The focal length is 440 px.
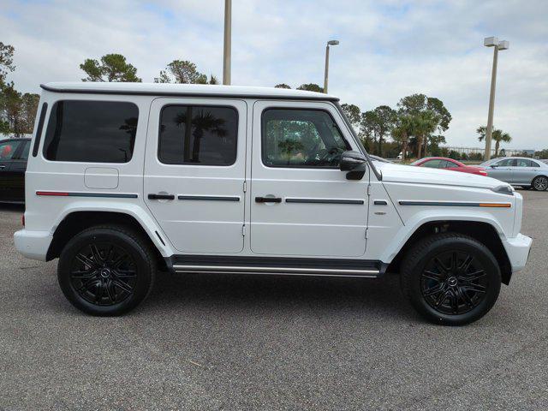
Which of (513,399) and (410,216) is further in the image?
(410,216)

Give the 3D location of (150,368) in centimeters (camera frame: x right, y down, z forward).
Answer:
(-86, 113, 308)

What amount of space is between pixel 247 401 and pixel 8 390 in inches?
58.3

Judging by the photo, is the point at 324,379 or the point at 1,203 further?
the point at 1,203

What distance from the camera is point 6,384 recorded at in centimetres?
283

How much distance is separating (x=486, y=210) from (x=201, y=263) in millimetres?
2520

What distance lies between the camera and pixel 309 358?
10.7 ft

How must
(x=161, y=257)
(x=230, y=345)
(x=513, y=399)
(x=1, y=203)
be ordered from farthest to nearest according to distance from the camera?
(x=1, y=203)
(x=161, y=257)
(x=230, y=345)
(x=513, y=399)

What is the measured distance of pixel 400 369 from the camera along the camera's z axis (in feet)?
10.2

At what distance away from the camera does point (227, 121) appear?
13.0 ft

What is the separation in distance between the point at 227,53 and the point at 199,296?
7.41m

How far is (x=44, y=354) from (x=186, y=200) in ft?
5.20

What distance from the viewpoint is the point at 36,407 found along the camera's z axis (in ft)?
8.51

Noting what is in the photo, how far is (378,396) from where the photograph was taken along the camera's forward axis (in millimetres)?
2777

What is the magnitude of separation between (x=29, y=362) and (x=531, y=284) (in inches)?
202

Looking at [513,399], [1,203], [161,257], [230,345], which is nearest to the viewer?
[513,399]

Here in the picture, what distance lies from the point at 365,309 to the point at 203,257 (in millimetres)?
1646

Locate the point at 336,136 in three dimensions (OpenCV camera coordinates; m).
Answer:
(0.56, -0.61, 3.94)

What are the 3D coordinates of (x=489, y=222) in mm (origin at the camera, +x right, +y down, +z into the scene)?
(1846, 143, 3807)

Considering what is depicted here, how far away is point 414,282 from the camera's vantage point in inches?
151

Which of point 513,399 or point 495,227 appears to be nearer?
point 513,399

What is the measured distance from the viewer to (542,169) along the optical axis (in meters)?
18.4

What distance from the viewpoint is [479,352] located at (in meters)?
3.42
